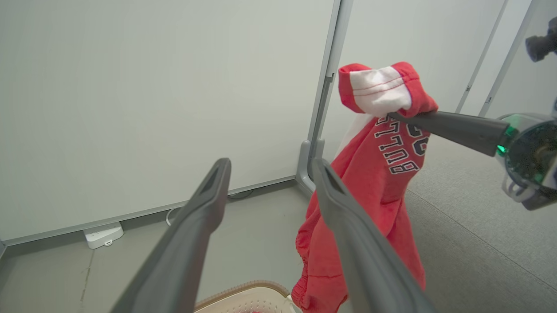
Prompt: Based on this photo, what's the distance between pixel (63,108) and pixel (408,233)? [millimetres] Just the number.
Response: 679

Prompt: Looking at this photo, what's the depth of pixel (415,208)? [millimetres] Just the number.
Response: 440

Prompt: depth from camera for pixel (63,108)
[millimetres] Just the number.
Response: 460

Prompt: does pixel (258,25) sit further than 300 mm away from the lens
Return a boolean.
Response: True

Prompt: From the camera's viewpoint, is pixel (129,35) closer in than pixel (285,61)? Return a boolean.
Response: True

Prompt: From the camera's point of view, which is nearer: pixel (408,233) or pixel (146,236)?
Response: pixel (408,233)

